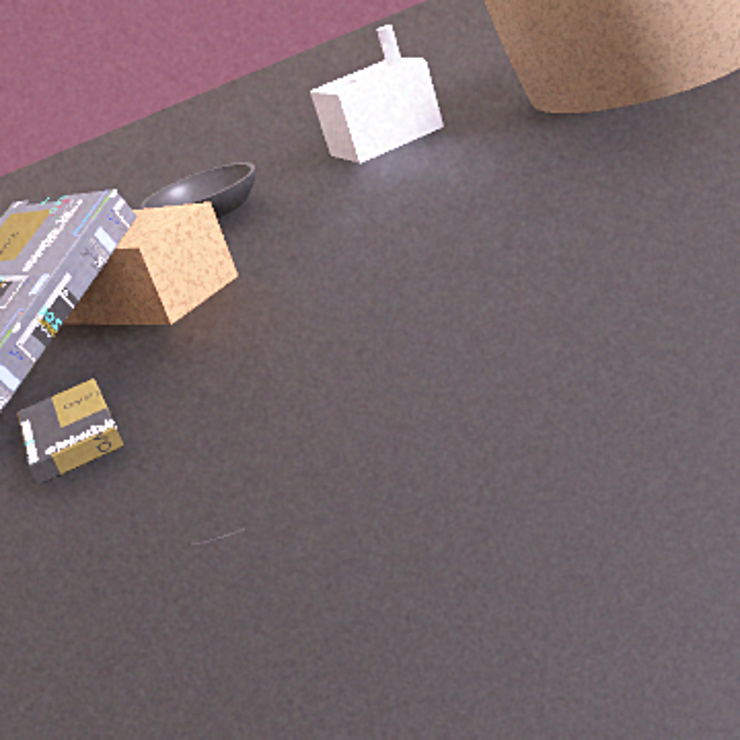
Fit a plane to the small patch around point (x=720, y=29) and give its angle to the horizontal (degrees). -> 78 deg
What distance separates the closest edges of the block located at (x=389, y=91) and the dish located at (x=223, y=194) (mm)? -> 61 mm
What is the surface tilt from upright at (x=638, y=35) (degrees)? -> 11 deg
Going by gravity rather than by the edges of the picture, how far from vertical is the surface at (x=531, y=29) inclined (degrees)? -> 9 deg
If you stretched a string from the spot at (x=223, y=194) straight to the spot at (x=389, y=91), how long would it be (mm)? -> 136 mm
